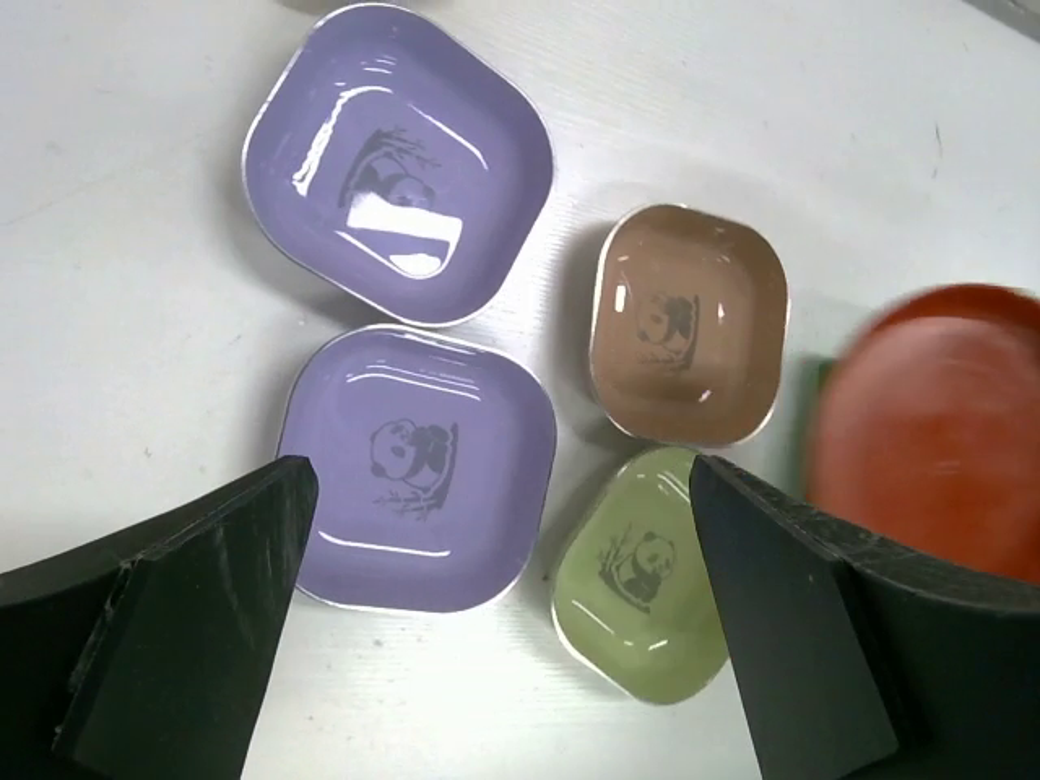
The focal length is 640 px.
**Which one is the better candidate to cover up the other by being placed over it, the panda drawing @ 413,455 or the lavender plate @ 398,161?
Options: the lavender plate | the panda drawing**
the lavender plate

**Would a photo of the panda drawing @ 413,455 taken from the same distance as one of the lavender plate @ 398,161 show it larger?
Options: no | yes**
no

